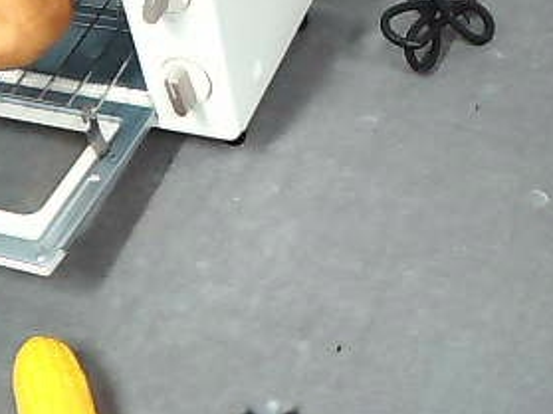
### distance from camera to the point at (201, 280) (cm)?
61 cm

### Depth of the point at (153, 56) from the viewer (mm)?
611 mm

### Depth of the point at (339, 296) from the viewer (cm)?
59 cm

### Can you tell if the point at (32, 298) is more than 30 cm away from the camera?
Yes

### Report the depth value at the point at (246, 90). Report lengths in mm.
649 mm

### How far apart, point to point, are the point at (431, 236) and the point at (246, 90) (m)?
0.17 m

